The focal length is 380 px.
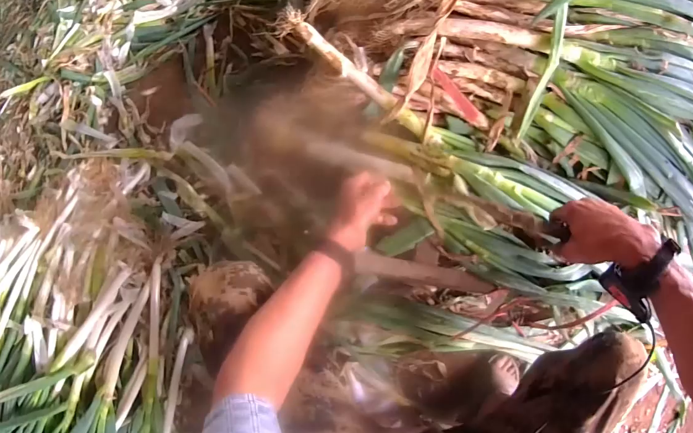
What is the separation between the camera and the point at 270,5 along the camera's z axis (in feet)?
3.663

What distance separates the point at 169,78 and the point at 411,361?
105.6 centimetres

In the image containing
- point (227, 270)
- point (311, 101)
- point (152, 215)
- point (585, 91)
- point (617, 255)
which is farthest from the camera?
point (152, 215)

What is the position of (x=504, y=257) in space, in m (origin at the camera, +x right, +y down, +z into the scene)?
(0.248, 0.069, 0.561)

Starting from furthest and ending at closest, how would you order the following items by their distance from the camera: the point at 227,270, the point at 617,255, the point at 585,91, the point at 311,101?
the point at 311,101 > the point at 585,91 > the point at 227,270 > the point at 617,255

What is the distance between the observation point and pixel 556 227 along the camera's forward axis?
1.331 feet

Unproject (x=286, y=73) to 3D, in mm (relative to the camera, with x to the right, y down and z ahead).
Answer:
(-182, -421, 1067)

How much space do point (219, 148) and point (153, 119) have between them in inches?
10.45

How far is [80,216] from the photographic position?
0.773m

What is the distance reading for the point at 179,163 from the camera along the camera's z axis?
95.9 centimetres

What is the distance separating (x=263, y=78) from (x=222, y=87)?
0.414 feet

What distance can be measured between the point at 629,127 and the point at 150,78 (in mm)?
1272

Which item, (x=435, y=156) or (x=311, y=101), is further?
(x=311, y=101)

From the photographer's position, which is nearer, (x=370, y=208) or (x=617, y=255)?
(x=617, y=255)

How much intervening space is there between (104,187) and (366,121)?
2.326 ft

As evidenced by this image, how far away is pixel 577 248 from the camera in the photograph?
377 millimetres

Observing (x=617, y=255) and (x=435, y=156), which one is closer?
(x=617, y=255)

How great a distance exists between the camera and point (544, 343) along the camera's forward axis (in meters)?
0.797

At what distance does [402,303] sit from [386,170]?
361mm

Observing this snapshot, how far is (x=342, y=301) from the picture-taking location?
2.635 ft

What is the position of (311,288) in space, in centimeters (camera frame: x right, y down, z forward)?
(-4.0, 8.3, 43.0)

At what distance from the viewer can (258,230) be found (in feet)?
2.920

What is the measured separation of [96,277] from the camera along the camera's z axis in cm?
77.5
